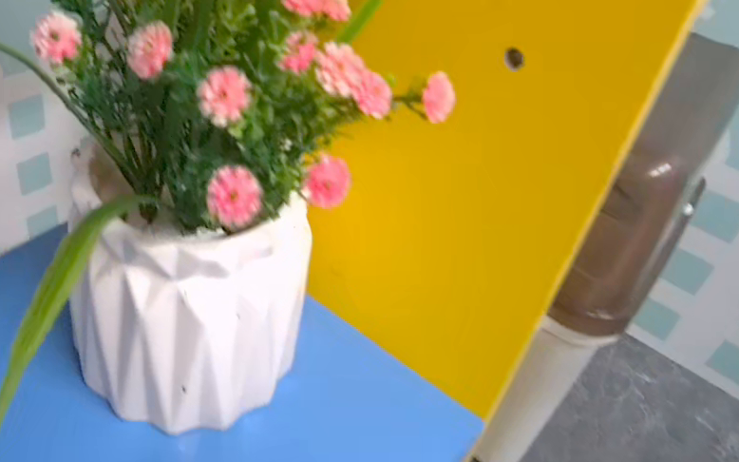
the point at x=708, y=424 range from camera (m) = 0.495
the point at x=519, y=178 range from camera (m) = 0.221
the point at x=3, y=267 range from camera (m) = 0.257
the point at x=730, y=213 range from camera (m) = 0.526
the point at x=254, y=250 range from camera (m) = 0.194
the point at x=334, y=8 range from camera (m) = 0.149
